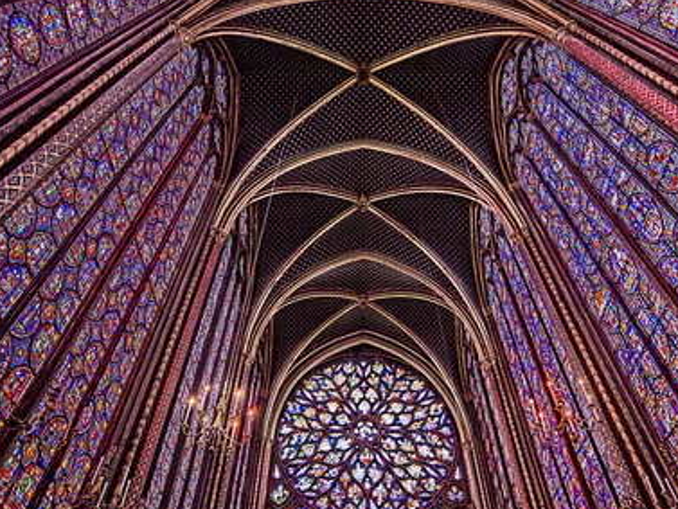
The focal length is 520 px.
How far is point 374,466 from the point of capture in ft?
61.7

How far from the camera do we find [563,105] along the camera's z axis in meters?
11.0

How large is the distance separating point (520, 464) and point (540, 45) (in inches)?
406

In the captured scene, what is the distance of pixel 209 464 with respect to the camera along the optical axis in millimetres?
12997

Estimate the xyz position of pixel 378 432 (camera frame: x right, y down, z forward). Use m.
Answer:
(1.58, 6.69, 19.77)

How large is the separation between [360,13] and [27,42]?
28.1 ft

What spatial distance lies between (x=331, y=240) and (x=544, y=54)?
9.47m

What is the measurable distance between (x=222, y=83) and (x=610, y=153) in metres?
9.86

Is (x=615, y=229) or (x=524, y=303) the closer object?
(x=615, y=229)

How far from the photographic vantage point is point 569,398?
1042 centimetres

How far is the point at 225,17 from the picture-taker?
38.4ft

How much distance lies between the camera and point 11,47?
6.95 m

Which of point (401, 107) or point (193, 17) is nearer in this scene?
point (193, 17)

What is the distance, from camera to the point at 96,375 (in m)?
8.42

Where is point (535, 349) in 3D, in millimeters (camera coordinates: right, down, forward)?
(4832, 2339, 12321)

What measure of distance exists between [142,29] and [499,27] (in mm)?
8014

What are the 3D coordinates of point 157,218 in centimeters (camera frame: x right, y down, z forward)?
(-350, -72, 1084)

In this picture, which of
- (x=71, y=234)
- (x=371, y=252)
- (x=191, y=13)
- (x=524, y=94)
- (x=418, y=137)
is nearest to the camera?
(x=71, y=234)

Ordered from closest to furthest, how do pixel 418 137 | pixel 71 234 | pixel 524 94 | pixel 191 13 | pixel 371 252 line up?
pixel 71 234, pixel 191 13, pixel 524 94, pixel 418 137, pixel 371 252

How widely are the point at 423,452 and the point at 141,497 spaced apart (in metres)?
12.8

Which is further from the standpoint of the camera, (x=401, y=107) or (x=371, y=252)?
(x=371, y=252)

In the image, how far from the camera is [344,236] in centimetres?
1867

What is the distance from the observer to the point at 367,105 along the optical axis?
15249mm
